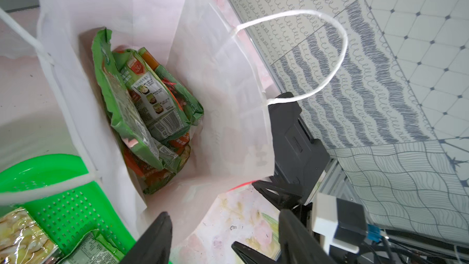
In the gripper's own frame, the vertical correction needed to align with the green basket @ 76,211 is 16.1 cm down.
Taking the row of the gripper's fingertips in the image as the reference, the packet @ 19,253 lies below it.
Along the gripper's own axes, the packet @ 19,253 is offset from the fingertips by 27.2 cm to the left, 16.1 cm down and 7.0 cm forward.
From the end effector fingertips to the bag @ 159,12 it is 20.7 cm.
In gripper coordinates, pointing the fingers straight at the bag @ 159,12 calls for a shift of 7.4 cm to the left and 10.1 cm up.
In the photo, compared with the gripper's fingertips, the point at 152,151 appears higher.
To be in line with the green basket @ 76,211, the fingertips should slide 24.0 cm to the left.
